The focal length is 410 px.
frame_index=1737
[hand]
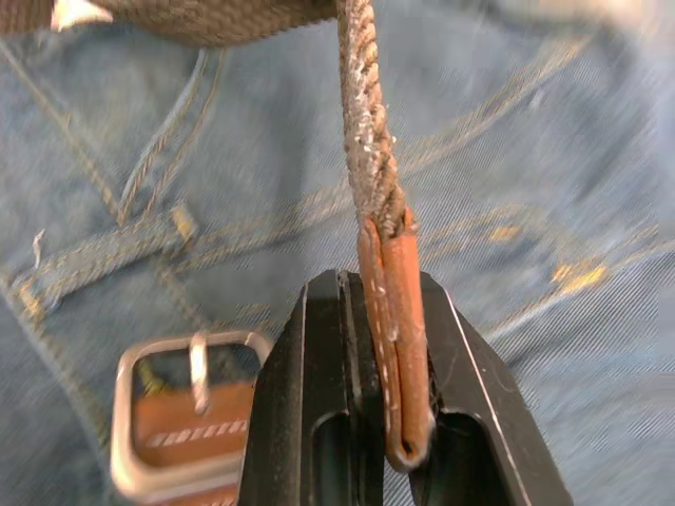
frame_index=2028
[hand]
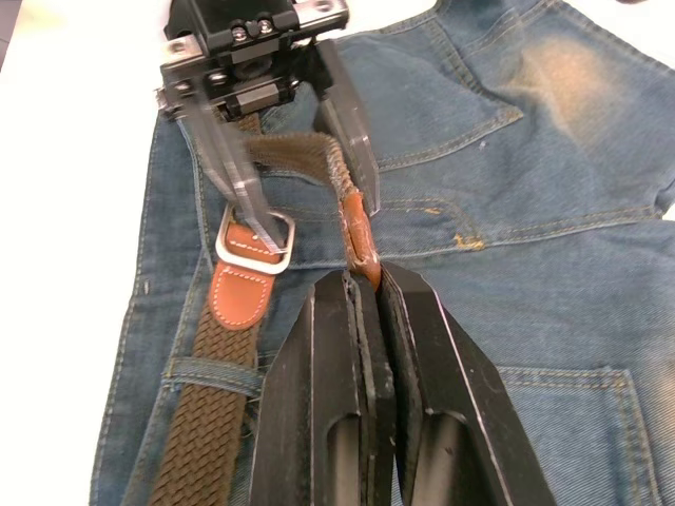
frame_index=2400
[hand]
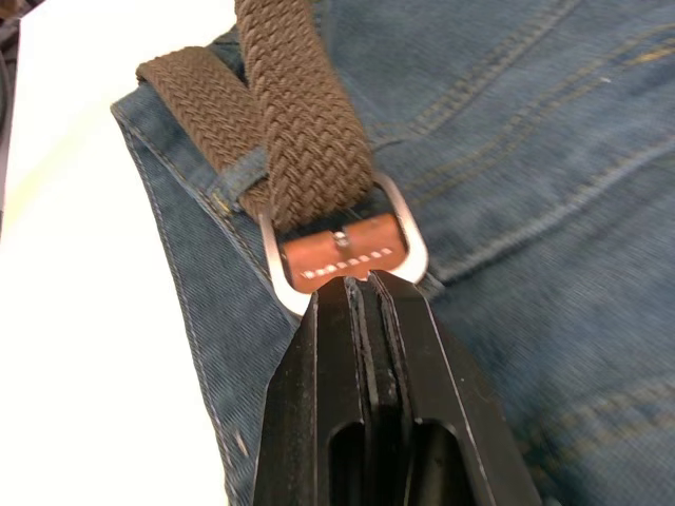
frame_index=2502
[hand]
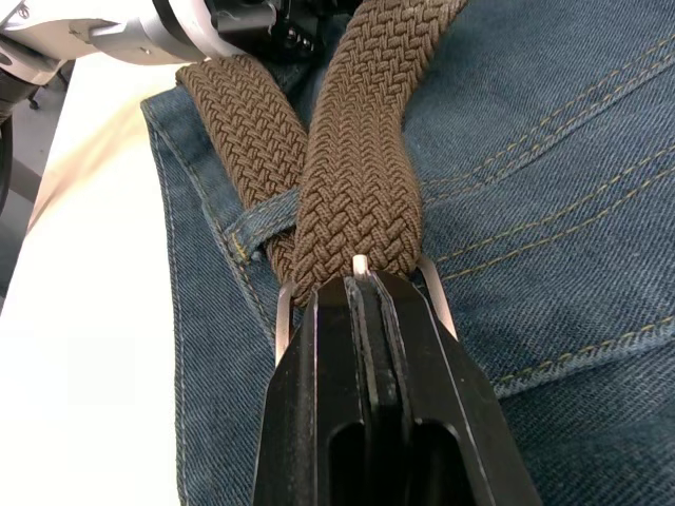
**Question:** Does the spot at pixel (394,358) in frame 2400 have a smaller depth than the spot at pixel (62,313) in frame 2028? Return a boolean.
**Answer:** True

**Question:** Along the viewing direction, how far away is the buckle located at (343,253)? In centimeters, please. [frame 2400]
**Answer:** Approximately 10.5 cm

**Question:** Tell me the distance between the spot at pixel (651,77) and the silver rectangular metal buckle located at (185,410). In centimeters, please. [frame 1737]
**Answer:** Approximately 24.5 cm

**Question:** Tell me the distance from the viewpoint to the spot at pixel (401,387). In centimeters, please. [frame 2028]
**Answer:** Approximately 6.3 cm

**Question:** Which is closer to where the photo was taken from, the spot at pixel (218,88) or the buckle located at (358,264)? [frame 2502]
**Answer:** The buckle located at (358,264)

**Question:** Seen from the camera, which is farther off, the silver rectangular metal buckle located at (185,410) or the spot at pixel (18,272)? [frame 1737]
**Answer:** The spot at pixel (18,272)

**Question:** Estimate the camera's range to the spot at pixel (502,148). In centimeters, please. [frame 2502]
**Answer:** Approximately 13.0 cm

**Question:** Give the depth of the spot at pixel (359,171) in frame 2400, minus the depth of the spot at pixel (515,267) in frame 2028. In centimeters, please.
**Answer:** -14.8 cm

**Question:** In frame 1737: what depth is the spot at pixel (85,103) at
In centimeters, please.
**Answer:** Approximately 17.2 cm

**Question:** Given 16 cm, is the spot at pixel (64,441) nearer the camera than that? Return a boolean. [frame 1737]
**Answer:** True

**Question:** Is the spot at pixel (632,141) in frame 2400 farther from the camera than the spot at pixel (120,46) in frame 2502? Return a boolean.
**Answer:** False

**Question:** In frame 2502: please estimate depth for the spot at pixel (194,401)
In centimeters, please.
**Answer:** Approximately 11.6 cm

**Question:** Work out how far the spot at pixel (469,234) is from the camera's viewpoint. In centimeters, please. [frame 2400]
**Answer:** Approximately 11.6 cm

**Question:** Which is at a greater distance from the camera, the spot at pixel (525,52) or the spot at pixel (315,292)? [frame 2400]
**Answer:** The spot at pixel (525,52)

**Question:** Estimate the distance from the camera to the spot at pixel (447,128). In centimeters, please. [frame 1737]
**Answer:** Approximately 19.1 cm

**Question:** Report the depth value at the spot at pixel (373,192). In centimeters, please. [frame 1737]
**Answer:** Approximately 6.4 cm

